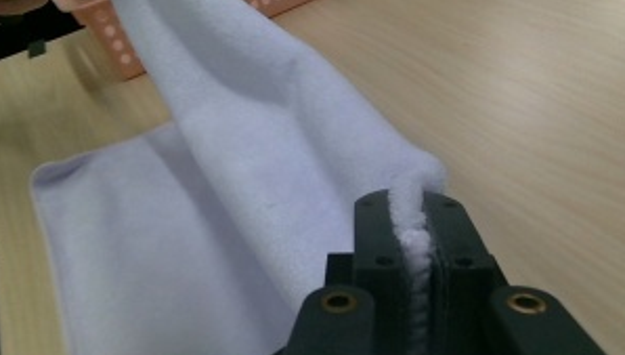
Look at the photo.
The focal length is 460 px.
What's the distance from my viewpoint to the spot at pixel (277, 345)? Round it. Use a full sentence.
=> The camera is separated from the spot at pixel (277, 345) by 24 cm.
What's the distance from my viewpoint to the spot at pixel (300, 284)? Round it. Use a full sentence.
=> The camera is separated from the spot at pixel (300, 284) by 16 cm.
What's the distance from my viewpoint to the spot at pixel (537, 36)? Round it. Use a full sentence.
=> The camera is separated from the spot at pixel (537, 36) by 41 cm.
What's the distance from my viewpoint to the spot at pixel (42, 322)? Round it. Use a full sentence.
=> The camera is separated from the spot at pixel (42, 322) by 29 cm.
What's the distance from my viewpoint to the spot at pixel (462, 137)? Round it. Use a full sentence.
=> The camera is separated from the spot at pixel (462, 137) by 33 cm.
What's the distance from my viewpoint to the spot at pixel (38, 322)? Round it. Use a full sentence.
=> The camera is separated from the spot at pixel (38, 322) by 29 cm.
